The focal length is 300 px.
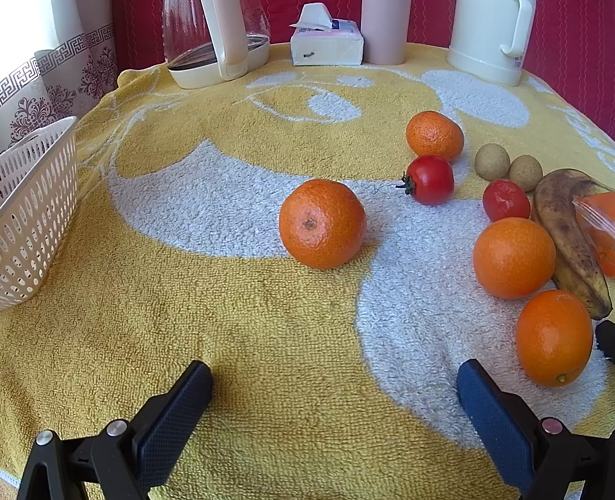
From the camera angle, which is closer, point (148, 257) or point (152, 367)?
point (152, 367)

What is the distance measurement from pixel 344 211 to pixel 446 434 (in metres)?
0.10

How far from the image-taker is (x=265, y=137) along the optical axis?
0.734 feet

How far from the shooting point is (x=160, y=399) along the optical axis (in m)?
0.08

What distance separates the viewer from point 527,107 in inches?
10.45

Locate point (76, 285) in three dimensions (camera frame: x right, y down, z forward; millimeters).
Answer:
(-144, 18, 146)

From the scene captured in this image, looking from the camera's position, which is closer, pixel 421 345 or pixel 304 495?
pixel 304 495

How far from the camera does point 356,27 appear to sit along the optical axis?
1.128 feet

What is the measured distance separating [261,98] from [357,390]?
0.852 ft

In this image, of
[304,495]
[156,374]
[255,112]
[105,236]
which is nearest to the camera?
[304,495]

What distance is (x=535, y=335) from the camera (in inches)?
3.36

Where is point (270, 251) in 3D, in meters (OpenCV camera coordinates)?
(-0.018, 0.001, 0.149)

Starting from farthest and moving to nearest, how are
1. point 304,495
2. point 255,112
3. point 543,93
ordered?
point 543,93
point 255,112
point 304,495

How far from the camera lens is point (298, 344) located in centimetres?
11.6

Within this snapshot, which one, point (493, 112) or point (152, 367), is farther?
point (493, 112)

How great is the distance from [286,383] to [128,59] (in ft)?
3.30

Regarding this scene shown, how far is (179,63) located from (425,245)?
0.38 metres

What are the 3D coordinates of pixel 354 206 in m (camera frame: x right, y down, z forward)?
(0.020, -0.018, 0.125)

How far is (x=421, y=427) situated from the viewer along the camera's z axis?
0.09 meters

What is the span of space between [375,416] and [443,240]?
0.316 ft

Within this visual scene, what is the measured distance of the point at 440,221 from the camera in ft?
0.51

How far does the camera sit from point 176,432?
0.07m

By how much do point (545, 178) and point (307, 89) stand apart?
8.72 inches
